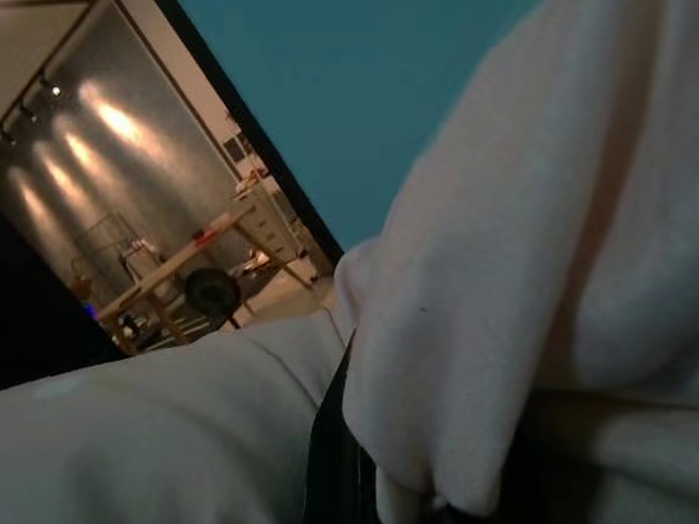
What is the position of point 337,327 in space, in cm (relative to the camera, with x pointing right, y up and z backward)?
(-0.3, -1.7, -12.9)

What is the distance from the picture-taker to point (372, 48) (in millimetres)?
417

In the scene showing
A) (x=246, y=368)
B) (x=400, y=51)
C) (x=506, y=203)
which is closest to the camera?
(x=506, y=203)

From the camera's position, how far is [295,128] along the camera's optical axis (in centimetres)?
49.1

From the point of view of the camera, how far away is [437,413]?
2.34 inches

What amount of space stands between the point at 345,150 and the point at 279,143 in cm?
7.7

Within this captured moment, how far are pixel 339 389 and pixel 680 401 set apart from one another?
44 mm

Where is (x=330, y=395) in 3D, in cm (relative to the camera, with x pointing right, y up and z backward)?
(-0.3, -1.9, -7.1)

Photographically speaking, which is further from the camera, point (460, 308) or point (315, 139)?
point (315, 139)

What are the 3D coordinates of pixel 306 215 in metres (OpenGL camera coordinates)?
(-0.049, 0.052, -0.547)

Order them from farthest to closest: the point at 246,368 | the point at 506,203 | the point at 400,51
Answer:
the point at 400,51 > the point at 246,368 > the point at 506,203

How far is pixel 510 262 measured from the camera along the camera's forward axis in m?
0.055

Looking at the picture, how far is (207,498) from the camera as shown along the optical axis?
0.078m

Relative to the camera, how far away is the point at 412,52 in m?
0.405

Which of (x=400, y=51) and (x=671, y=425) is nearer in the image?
(x=671, y=425)

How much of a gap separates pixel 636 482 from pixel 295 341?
0.074 m

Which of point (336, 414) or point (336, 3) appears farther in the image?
point (336, 3)

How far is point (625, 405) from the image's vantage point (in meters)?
0.063

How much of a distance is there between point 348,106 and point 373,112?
0.084 ft

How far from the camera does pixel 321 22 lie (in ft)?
1.393

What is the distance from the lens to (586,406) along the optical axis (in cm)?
6.4
